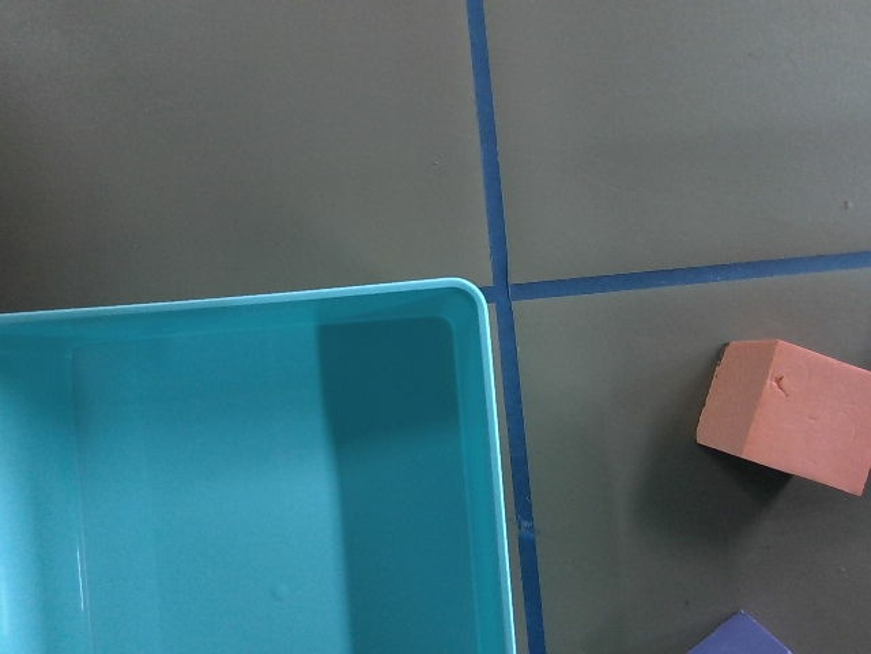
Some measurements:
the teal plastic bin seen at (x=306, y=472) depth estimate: 0.363 m
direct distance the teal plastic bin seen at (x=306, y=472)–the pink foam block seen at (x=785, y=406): 0.255 m
